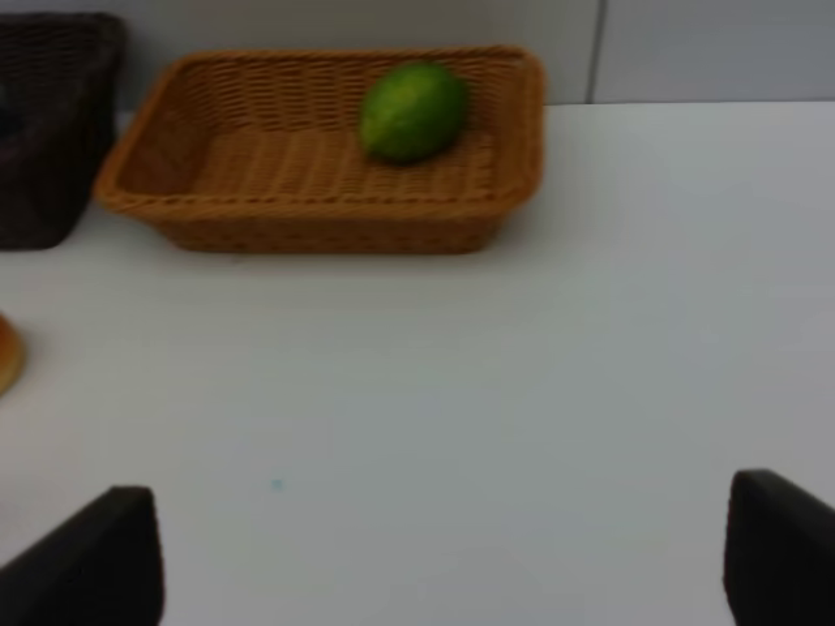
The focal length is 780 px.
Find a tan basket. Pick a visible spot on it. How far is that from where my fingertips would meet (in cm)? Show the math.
Where the fingertips would meet: at (447, 517), depth ≈ 12.0 cm
Tan basket: at (262, 171), depth ≈ 62.1 cm
Ahead = object depth - fingertip depth = 62.1 - 12.0 = 50.1 cm
Right of the fingertips ≈ -12.6 cm
Down from the fingertips ≈ -14.4 cm
Distance = √(ahead² + right² + down²) = √(50.1² + (-12.6)² + (-14.4)²) = 53.6 cm
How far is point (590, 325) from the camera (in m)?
0.491
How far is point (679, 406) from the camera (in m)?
0.444
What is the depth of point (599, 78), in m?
0.659
